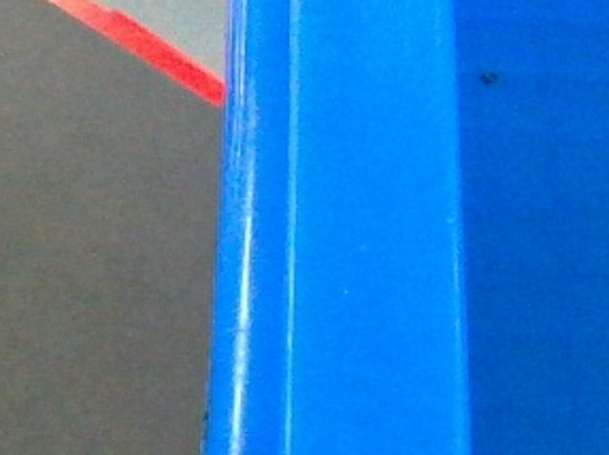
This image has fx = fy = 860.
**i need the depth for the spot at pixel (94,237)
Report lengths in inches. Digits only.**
22.0

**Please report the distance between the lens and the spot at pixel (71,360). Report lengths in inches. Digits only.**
18.4

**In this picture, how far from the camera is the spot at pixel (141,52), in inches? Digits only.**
29.6

